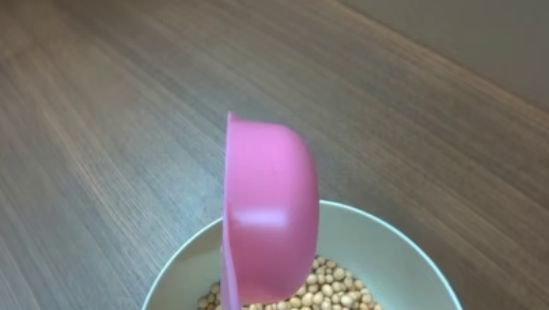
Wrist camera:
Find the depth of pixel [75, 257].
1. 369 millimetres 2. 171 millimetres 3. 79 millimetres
1
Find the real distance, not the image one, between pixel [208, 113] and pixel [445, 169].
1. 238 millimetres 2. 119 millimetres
1
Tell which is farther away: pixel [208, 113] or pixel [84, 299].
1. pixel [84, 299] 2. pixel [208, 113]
2
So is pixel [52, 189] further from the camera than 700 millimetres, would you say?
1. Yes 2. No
2
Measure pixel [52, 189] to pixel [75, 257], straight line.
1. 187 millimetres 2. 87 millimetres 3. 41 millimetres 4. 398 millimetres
2
